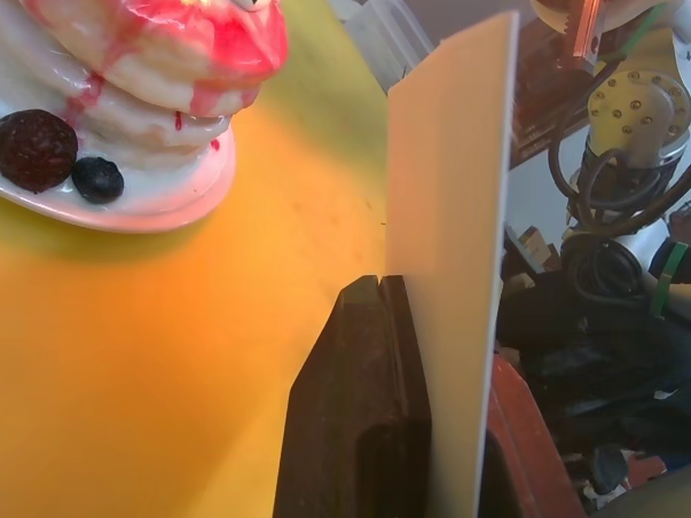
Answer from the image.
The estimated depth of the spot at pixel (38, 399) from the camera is 4.1 inches.
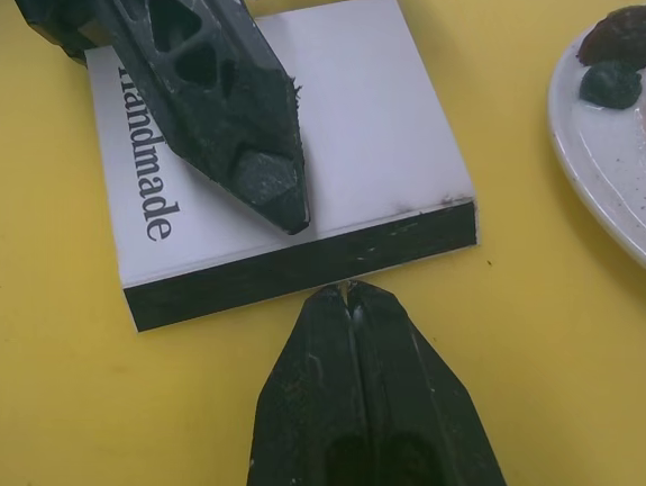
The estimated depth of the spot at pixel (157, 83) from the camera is 3.4 inches.
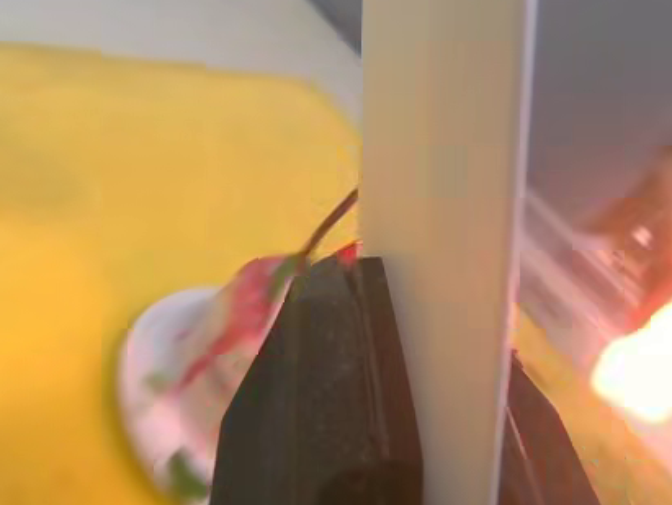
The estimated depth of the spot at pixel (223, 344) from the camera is 9.6 inches.
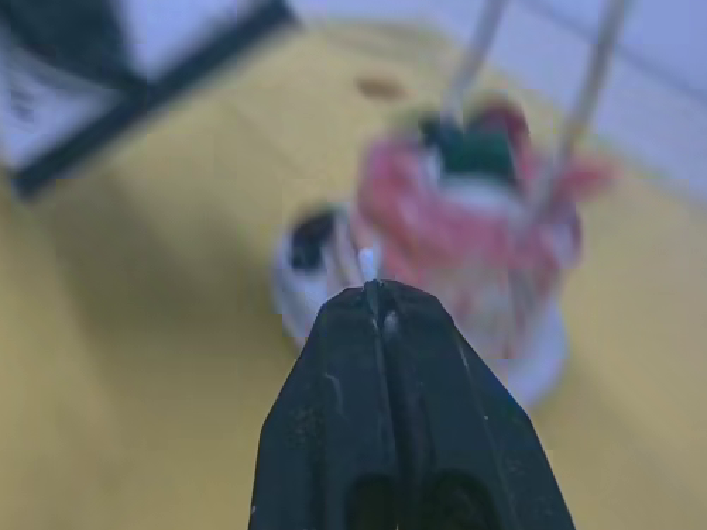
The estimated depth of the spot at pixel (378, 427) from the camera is 2.5 inches.
